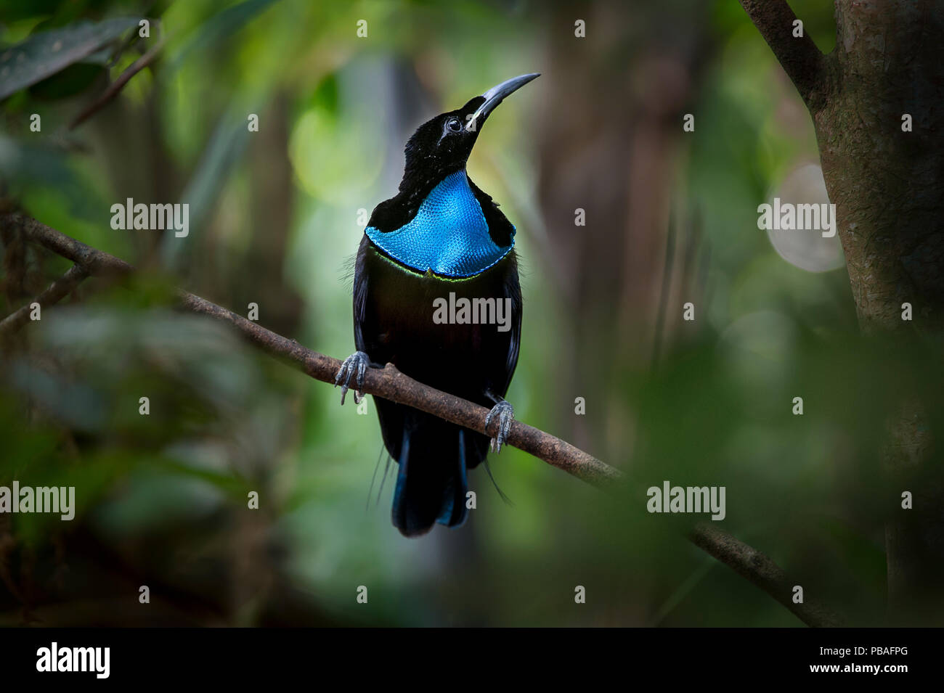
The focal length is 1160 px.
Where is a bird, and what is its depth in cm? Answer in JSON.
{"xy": [409, 330], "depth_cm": 70.2}
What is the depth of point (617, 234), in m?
0.894
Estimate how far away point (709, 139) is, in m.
0.861
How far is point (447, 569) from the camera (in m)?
0.816
